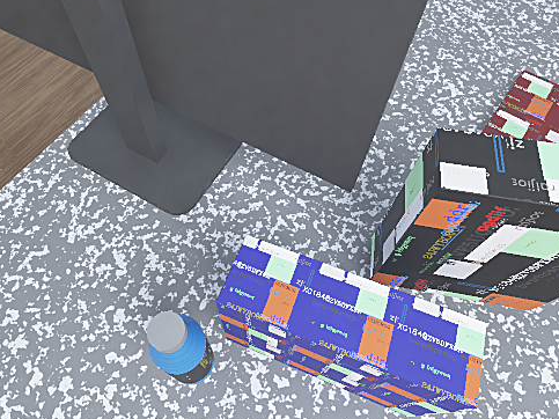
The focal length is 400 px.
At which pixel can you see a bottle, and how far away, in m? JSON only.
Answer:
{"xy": [179, 347], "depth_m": 0.316}

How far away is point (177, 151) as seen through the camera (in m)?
0.569

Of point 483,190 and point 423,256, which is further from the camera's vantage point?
point 423,256

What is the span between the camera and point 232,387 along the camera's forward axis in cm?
43.2

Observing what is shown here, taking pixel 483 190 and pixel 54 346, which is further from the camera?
pixel 54 346

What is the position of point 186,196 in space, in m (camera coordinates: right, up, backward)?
(-0.126, 0.018, -0.533)

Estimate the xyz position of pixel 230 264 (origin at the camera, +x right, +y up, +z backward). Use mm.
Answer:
(-62, -69, -500)

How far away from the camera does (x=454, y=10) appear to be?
768mm

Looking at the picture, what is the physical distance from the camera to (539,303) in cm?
47.0

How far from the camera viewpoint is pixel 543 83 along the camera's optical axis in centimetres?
66.4

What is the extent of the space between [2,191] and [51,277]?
0.160 metres

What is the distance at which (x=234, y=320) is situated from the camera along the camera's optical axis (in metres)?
0.356

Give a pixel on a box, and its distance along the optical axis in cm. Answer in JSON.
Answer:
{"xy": [352, 331], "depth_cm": 32.0}

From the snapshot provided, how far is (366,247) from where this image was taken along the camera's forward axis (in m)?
0.522

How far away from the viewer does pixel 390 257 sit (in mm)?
430

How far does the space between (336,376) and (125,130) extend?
15.57 inches

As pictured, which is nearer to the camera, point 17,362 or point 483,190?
point 483,190

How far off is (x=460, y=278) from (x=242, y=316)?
0.251m

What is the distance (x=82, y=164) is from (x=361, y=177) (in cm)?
39.8
